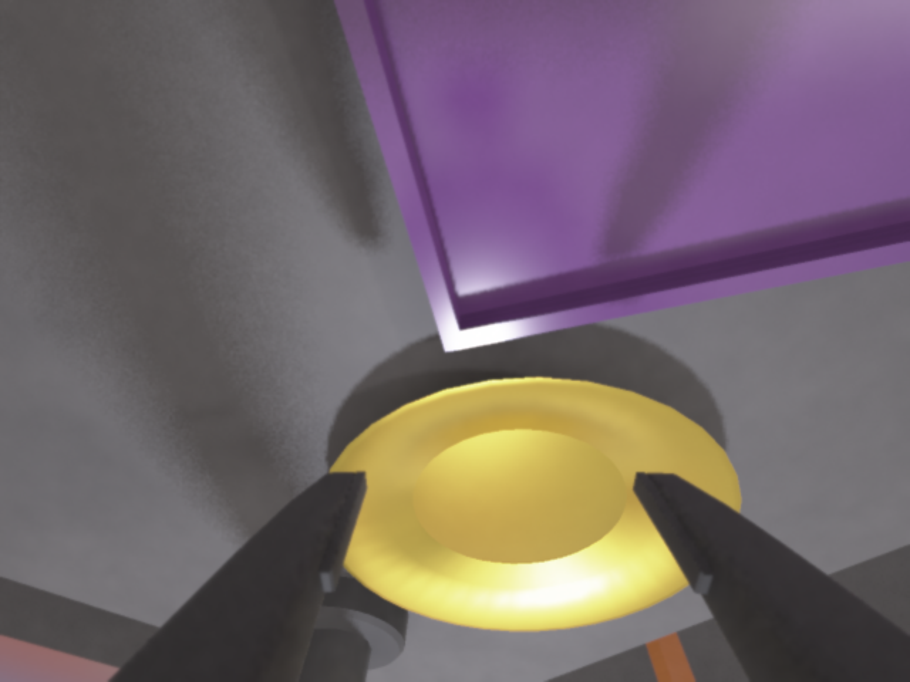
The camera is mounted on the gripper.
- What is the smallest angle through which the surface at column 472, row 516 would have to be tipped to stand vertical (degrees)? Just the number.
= 90
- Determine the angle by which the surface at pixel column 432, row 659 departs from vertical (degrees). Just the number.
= 90
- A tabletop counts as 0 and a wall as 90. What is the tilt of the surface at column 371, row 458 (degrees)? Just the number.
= 25
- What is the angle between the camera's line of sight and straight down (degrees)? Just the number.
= 31
